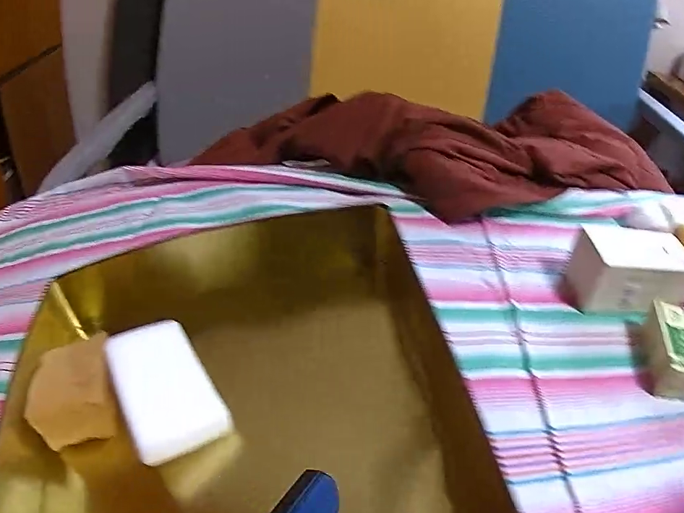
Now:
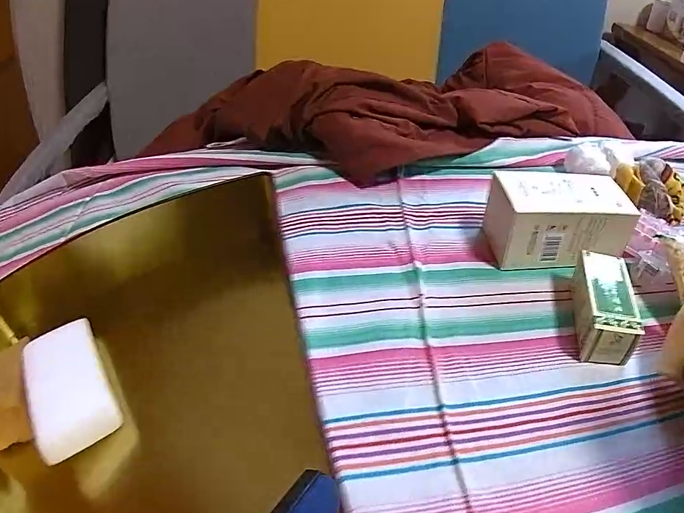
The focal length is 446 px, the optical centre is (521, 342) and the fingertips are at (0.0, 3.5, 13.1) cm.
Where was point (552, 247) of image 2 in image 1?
[629, 296]
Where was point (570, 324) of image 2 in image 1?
[643, 364]
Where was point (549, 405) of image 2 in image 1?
[634, 431]
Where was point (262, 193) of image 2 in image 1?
[372, 223]
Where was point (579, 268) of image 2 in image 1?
[651, 316]
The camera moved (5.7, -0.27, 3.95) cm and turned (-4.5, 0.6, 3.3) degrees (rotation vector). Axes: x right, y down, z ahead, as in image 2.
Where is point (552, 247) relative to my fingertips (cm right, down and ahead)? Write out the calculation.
In image 1: (629, 296)
Lens distortion: small
Corrected for the turn = (629, 296) rotated by (4.5, -0.6, -3.3) degrees = (621, 254)
Parallax in x = 621 - 552 = 69 px
Pixels from centre = 621 - 521 = 100 px
Depth = (focal length * move right - pixels from centre * move ahead) / parallax = (446 * 5.7 - 100 * 3.95) / 69 = (2542.2 - 395) / 69 = 2147.2 / 69 = 31.1 cm
Right of the camera ≈ 2.2 cm
Down from the camera ≈ -6.8 cm
Offset = (right, down, depth) - fingertips = (2.2, -6.8, 31.1) - (0.0, 3.5, 13.1) = (2.2, -10.3, 18.0) cm
Between the fingers? no
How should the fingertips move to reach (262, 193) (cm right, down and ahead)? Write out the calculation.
In image 1: (372, 223)
Lens distortion: too large to triangulate
Estimated depth ≈ 24.1 cm
Right of the camera ≈ -16.8 cm
Down from the camera ≈ -9.7 cm
Offset = (right, down, depth) - fingertips = (-16.8, -9.7, 24.1) - (0.0, 3.5, 13.1) = (-16.8, -13.2, 11.0) cm
Between the fingers? no
